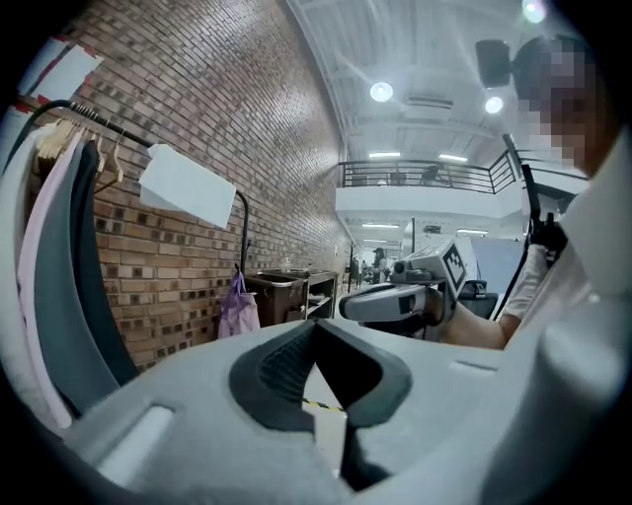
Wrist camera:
- From this vantage point, how far off is the cloth at 188,187?
- About 0.45 metres.
- What distance separates the point at 398,172 from the camera?
- About 3.31 metres.
